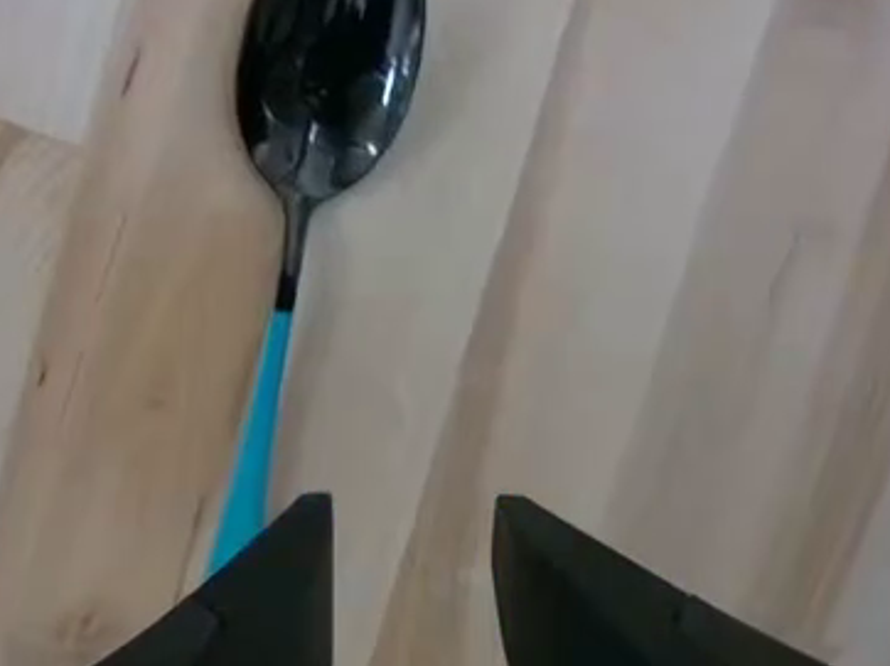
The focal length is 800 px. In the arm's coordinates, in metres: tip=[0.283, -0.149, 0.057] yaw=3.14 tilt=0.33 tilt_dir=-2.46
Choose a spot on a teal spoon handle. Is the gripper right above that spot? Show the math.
Teal spoon handle: at (242, 514)
Where the gripper would land: (315, 435)
Gap right in the image ≈ -0.016 m
Gap up in the image ≈ -0.017 m
Image right, in the arm's axes = (cos(yaw), sin(yaw)) = (cos(3.14), sin(3.14)) = (-1.000, 0.002)
Image up, in the arm's axes = (-sin(yaw), cos(yaw)) = (-0.002, -1.000)
Move = gap right × image right + gap up × image up = -0.016 × (-1.000, 0.002) + (-0.017) × (-0.002, -1.000) = (0.016, 0.017) m
Target = tip + move = (0.283, -0.149) + (0.016, 0.017) = (0.299, -0.132) m
Distance to move = √(0.016² + 0.017²) = 0.023 m
Lined up (within 0.02 m)? 0.023 ≥ 0.02, so no
